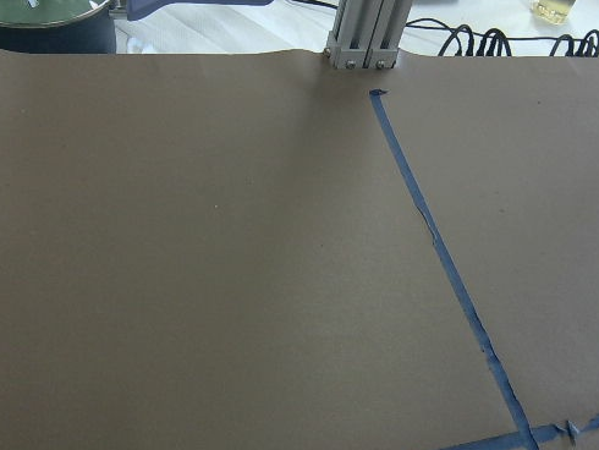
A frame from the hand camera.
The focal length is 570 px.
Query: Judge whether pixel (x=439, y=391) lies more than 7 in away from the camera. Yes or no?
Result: Yes.
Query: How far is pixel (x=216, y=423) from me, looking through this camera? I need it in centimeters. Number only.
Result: 33.7
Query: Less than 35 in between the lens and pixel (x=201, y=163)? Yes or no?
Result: Yes.
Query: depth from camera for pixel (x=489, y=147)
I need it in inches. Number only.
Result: 21.1
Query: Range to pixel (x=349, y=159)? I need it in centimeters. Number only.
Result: 49.5
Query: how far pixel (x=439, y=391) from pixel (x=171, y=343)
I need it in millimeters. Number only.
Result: 179
